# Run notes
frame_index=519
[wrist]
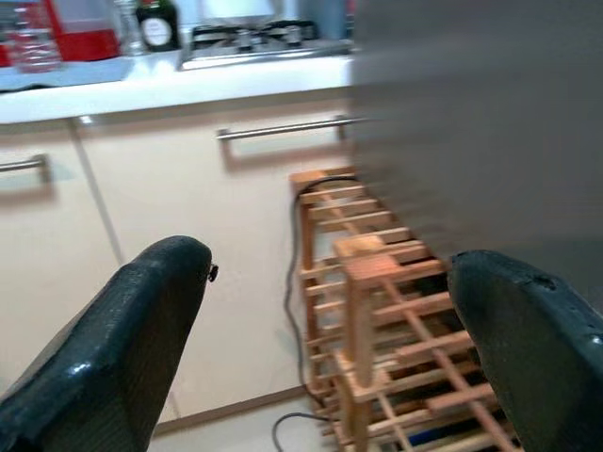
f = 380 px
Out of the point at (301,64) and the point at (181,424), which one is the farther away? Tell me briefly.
The point at (181,424), I'd say.
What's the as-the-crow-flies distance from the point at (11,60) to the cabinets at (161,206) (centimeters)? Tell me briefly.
Estimated: 31 centimetres.
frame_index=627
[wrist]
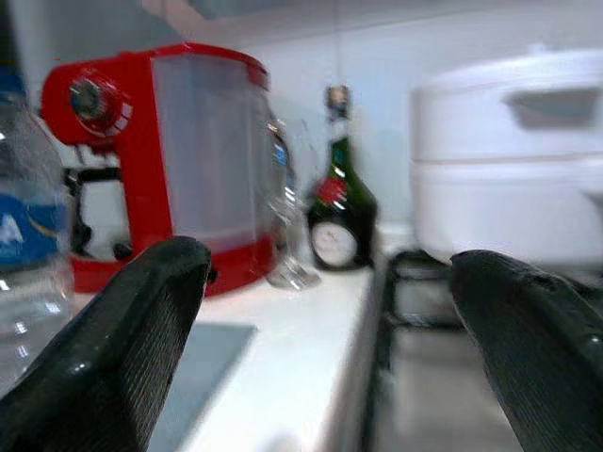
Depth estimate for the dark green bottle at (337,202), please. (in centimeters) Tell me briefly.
47 centimetres.
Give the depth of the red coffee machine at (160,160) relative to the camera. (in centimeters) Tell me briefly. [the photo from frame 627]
Maybe 41 centimetres.
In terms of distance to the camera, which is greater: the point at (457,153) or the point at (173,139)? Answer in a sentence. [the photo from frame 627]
That's the point at (173,139).
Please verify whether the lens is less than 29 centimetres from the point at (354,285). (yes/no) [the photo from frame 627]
no
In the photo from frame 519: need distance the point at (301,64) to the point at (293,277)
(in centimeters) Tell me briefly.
Estimated: 37 centimetres.
